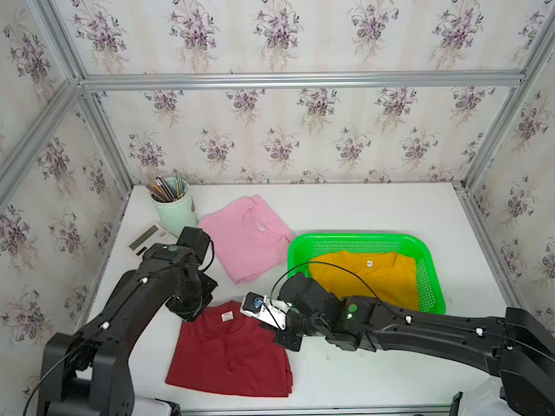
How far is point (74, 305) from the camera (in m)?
0.970
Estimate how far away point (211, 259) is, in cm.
75.2
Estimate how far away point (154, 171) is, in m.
1.233
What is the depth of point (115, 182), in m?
1.207
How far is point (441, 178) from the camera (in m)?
1.272
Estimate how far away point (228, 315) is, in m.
0.828
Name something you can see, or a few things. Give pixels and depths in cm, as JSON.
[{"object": "coloured pencils bunch", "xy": [160, 190], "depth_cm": 102.5}]
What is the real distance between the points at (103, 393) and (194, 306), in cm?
32.8
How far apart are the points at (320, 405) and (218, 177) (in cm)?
78.2
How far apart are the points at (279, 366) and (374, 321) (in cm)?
31.9
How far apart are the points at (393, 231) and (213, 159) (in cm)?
62.9
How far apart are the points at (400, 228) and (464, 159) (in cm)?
34.9
